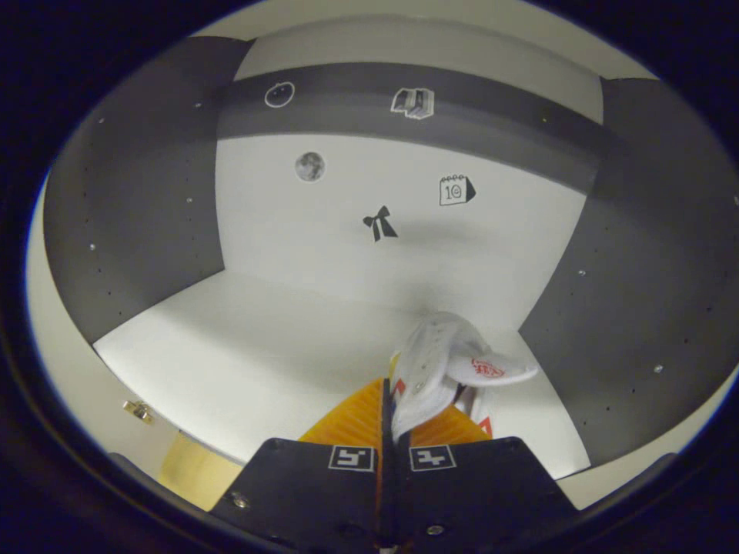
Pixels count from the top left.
Input: closest to cam between the point at (599,308) and the point at (450,285)?
Output: point at (599,308)
Input: Any idea how far the point at (345,325) is from the point at (265,377)? Use inches.
Output: 5.1
Input: Taking 8.6 inches as the threshold, is the point at (345,325) beyond it from the camera? Answer yes or no.
Output: Yes
Input: Can you tell me which is farther away, the point at (487,183) or the point at (265,377)?
Output: point at (487,183)
Input: Along the viewing direction, how far away is the point at (238,211)? Use inches.
Output: 12.6
